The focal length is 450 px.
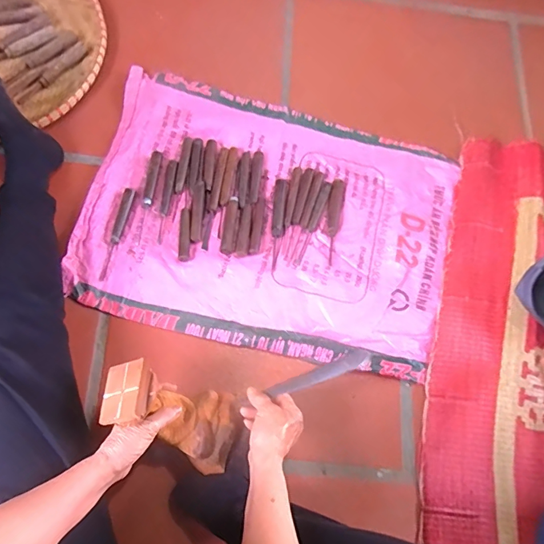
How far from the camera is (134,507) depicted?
601 millimetres

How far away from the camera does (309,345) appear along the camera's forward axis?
2.435 feet

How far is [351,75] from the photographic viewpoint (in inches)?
43.87

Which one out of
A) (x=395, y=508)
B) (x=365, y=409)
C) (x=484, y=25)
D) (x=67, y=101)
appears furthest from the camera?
(x=484, y=25)

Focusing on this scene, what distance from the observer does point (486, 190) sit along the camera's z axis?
93.2cm

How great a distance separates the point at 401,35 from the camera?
1.14 metres

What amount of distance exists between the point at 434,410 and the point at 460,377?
7.3 centimetres

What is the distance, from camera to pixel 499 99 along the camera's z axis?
115.9 centimetres

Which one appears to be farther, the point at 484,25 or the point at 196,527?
the point at 484,25

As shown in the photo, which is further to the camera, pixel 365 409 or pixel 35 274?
pixel 365 409

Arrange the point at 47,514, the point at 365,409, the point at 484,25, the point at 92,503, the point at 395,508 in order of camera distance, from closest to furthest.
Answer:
1. the point at 47,514
2. the point at 92,503
3. the point at 395,508
4. the point at 365,409
5. the point at 484,25

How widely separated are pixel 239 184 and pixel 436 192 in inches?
14.71

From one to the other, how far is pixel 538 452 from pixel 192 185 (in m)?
0.73

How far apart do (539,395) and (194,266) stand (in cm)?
61.3

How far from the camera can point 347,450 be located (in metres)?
0.70

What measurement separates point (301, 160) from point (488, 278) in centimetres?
39.8

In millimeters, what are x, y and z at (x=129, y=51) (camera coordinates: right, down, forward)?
(-324, -487, 1041)

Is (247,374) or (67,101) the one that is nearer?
(247,374)

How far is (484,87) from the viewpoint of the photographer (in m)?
1.16

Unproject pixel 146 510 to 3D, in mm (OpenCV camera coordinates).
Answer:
(-184, 351, 601)

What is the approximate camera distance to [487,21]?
1.14 m

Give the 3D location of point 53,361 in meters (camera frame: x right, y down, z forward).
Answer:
(-0.293, 0.119, 0.556)

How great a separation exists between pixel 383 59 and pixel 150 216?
681mm
